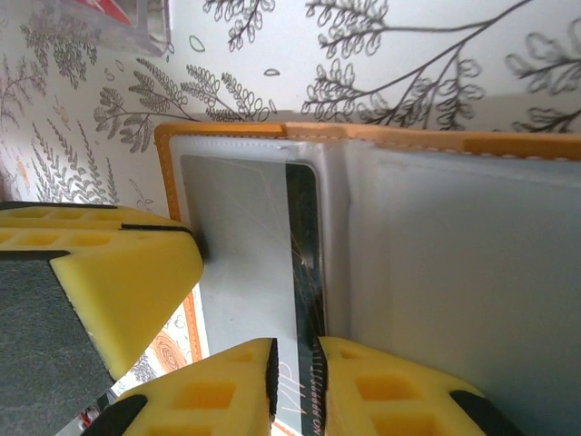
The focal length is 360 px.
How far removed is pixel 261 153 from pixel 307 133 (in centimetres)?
1.3

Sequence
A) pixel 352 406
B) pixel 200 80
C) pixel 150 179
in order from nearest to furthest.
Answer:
pixel 352 406
pixel 200 80
pixel 150 179

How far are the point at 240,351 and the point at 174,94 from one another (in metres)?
0.082

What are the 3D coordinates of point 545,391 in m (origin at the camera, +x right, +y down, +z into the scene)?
(0.044, 0.031, 0.062)

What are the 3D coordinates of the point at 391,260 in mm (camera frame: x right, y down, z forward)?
(20, 9, 74)

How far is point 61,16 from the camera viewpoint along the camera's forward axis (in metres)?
0.146

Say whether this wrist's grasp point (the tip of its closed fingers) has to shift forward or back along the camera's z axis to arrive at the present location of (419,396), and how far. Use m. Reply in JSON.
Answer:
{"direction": "back", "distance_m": 0.031}

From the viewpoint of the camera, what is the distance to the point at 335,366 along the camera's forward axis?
0.238ft

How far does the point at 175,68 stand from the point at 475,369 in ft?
0.368

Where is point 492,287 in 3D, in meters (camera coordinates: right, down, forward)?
(0.035, 0.012, 0.062)

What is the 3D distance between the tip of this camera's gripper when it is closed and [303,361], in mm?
9

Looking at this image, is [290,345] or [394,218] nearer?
[394,218]

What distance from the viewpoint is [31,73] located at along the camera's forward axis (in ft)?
0.623

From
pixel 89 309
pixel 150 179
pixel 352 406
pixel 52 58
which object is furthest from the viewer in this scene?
pixel 52 58

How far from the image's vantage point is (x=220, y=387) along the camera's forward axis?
0.229 ft

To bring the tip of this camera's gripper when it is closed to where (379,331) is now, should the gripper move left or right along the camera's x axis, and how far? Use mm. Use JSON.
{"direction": "right", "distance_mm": 19}

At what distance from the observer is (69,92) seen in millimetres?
166

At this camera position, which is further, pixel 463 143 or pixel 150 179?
pixel 150 179

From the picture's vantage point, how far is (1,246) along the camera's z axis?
84 mm

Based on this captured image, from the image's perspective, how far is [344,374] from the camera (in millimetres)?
69

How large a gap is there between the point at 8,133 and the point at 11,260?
0.246m

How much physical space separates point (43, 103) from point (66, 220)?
128 mm

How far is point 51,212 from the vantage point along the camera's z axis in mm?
115

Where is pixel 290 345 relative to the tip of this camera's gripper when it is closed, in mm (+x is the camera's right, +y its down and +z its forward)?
(-2, 1, 9)

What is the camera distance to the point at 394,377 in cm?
7.0

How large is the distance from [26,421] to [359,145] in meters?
0.103

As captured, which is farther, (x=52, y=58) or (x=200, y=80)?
(x=52, y=58)
